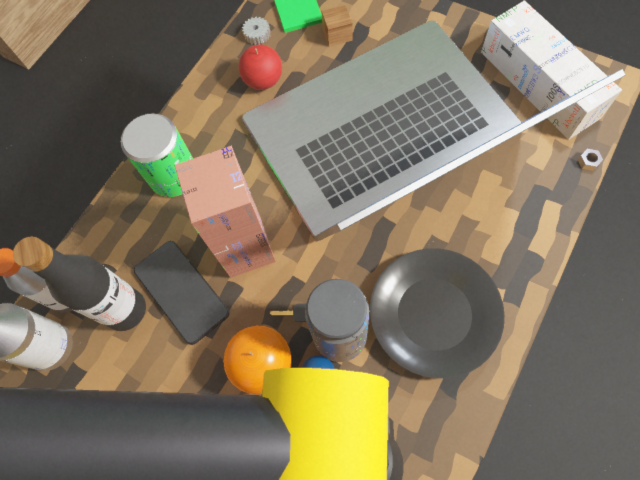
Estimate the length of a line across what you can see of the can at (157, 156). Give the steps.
Real size ≈ 7.2 cm
Edges: (138, 171), (181, 138)
Apparent size = √((181 − 138)² + (171 − 138)²) = 54 px
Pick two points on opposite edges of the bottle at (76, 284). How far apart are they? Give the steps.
Real size ≈ 5.9 cm
Edges: (66, 306), (91, 257)
Apparent size = √((91 − 66)² + (306 − 257)²) = 55 px
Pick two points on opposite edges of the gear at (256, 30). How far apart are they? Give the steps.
Real size ≈ 4.4 cm
Edges: (243, 34), (269, 27)
Apparent size = √((269 − 243)² + (34 − 27)²) = 27 px
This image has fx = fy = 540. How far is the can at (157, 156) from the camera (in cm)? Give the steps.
Distance from the camera = focal length × real size ÷ apparent size = 540 × 7.2 ÷ 54 = 72.0 cm
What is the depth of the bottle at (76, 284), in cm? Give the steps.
Distance from the camera = focal length × real size ÷ apparent size = 540 × 5.9 ÷ 55 = 57.9 cm
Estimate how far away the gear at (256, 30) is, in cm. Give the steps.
Distance from the camera = focal length × real size ÷ apparent size = 540 × 4.4 ÷ 27 = 88.0 cm
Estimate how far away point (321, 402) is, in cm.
31.3
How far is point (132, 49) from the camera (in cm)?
176.1
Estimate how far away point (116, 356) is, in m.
0.71
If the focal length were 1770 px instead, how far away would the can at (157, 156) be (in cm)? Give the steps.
Distance from the camera = focal length × real size ÷ apparent size = 1770 × 7.2 ÷ 54 = 236.0 cm
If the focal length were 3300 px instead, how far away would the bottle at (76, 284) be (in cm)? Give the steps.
Distance from the camera = focal length × real size ÷ apparent size = 3300 × 5.9 ÷ 55 = 354.0 cm
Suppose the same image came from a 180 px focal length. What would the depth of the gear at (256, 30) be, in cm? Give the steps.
Distance from the camera = focal length × real size ÷ apparent size = 180 × 4.4 ÷ 27 = 29.3 cm
